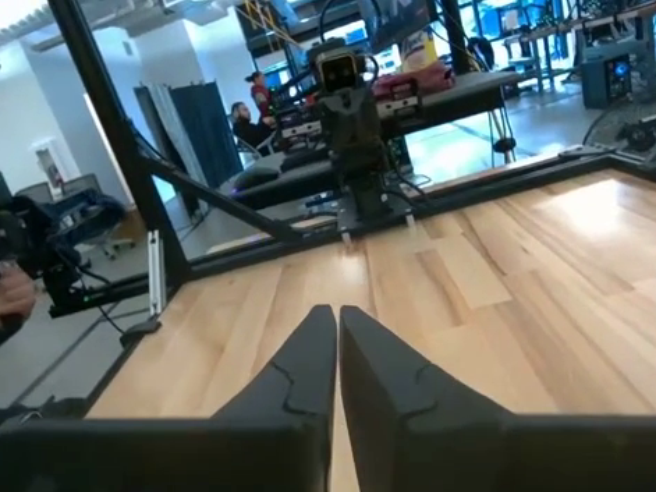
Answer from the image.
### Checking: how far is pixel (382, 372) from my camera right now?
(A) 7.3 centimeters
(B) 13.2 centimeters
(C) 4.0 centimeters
A

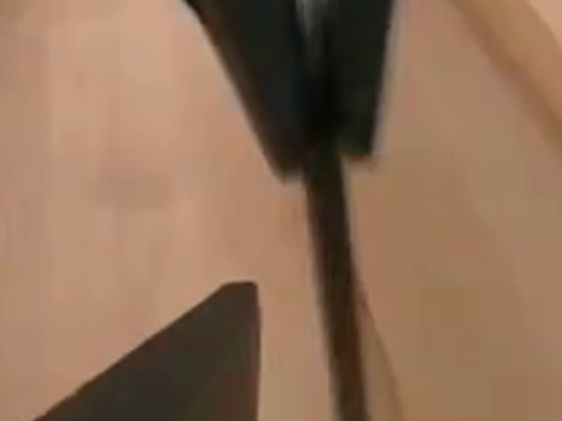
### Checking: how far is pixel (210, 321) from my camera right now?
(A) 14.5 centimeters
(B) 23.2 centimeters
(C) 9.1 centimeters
C

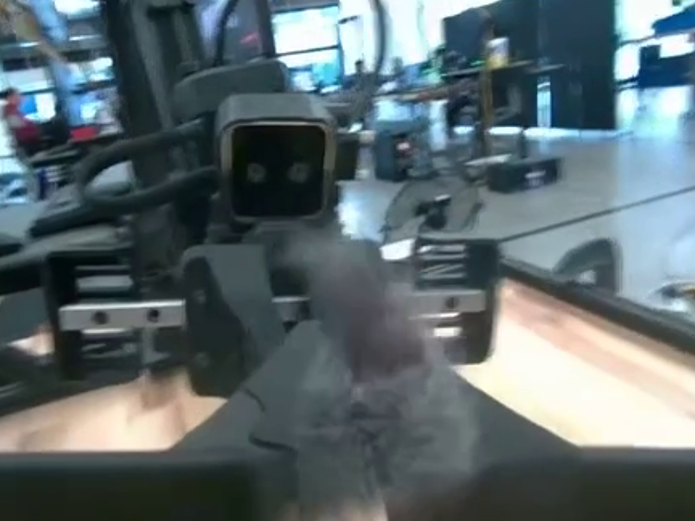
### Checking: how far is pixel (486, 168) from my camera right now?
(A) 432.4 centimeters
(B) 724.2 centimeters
A

